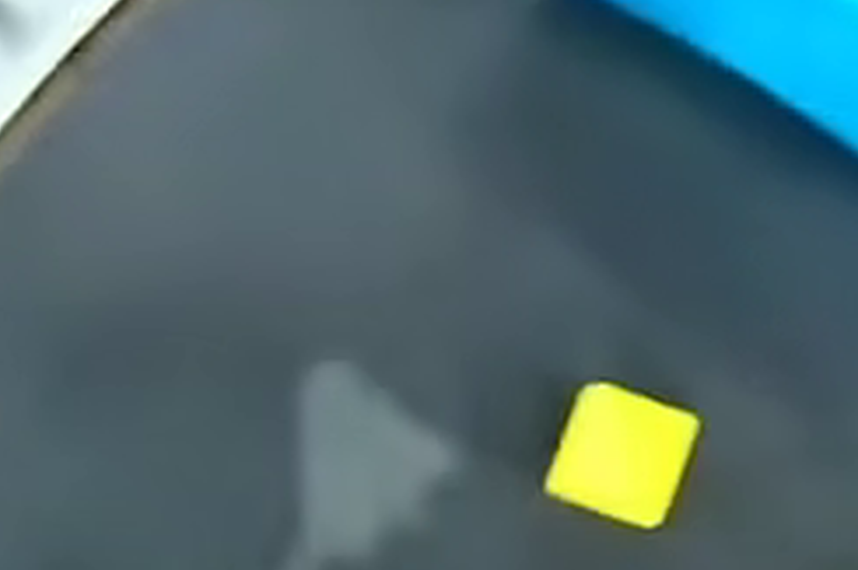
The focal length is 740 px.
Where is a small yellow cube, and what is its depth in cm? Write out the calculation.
Position in the image: (621, 456)
Edge pixels: (566, 434), (681, 477)
Size in the image = sqrt((681 - 566)^2 + (477 - 434)^2) = 123 px
Physical size: about 3.2 cm
Distance = focal length * physical size / size in the image = 740 * 3.2 / 123 = 19.3 cm
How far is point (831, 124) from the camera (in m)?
0.226
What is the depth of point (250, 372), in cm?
24.2
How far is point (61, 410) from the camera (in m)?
0.250
